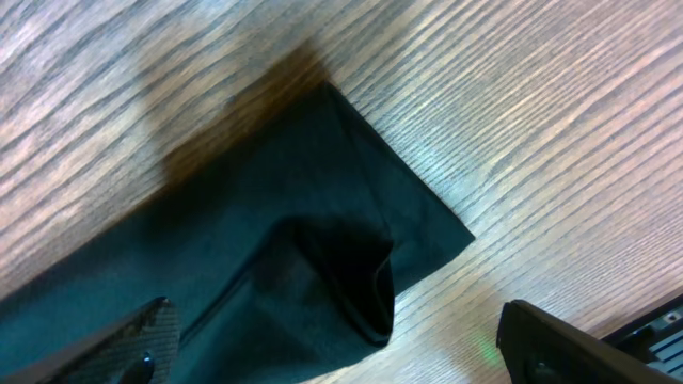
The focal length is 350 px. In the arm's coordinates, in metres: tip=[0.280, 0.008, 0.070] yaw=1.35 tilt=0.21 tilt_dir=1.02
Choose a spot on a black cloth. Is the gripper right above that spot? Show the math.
Black cloth: pixel (295, 235)
Where the gripper would land: (307, 193)
Gap right in the picture ≈ -0.007 m
Gap up in the picture ≈ -0.023 m
Picture right, in the arm's axes = (cos(yaw), sin(yaw)) = (cos(1.35), sin(1.35)) = (0.219, 0.976)
Picture up, in the arm's axes = (-sin(yaw), cos(yaw)) = (-0.976, 0.219)
Move = gap right · picture right + gap up · picture up = -0.007 · (0.219, 0.976) + (-0.023) · (-0.976, 0.219) = (0.021, -0.012) m
Target = tip + move = (0.280, 0.008) + (0.021, -0.012) = (0.301, -0.004) m
Length of the move = √(0.021² + (-0.012)²) = 0.024 m
Lined up (within 0.02 m)? 0.024 ≥ 0.02, so no
